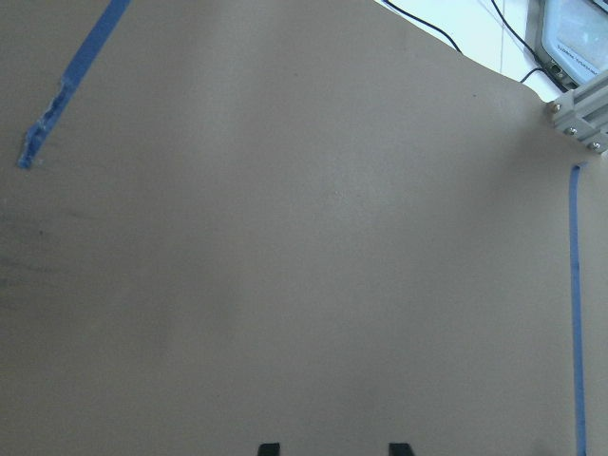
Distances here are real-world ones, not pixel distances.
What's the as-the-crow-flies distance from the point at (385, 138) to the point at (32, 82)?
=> About 22.9cm apart.
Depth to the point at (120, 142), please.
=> Depth: 24.9cm.
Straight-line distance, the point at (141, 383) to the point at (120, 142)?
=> 13.1cm or so.
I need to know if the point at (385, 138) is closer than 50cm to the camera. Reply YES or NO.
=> YES
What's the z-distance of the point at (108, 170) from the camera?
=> Approximately 24.1cm.
